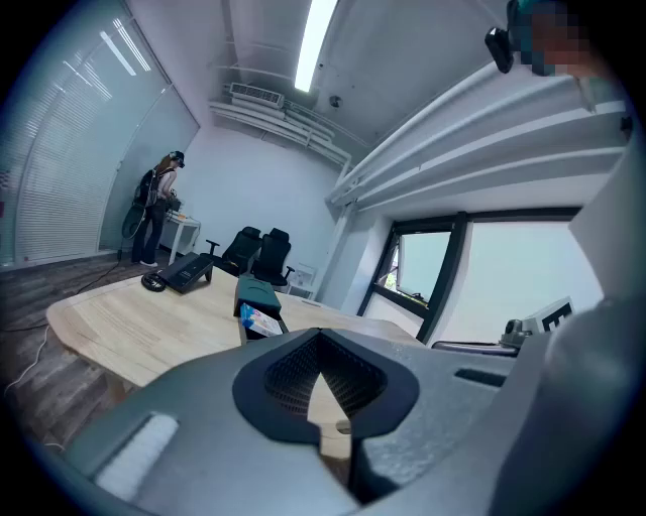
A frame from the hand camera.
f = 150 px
What's the camera's distance to the surface at (x=219, y=300)? A rough figure will do. Write numbers in words.
Forty-eight centimetres.
does the container at (x=255, y=293) sit further than 80 centimetres away from the lens
Nope.
How far from the camera would you say the surface at (x=243, y=186) is? A rough figure will do. Write numbers in words.
Two hundred thirty-eight centimetres.
Is the camera more than 100 centimetres away from the surface at (x=377, y=212)?
Yep.
Work out whether the surface at (x=228, y=272) or the surface at (x=315, y=186) is the more distant one.
The surface at (x=315, y=186).
